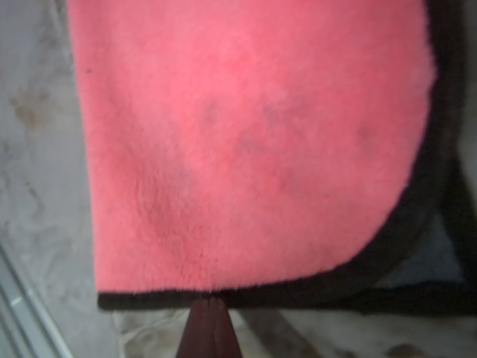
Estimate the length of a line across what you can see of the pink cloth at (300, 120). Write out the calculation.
Actual size ≈ 15.1 cm
Edge pixels: (84, 127), (426, 116)
Size in pixels = √((426 − 84)² + (127 − 116)²) = 342 px
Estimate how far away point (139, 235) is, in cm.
12.0
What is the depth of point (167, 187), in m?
0.113
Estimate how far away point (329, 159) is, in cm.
8.4
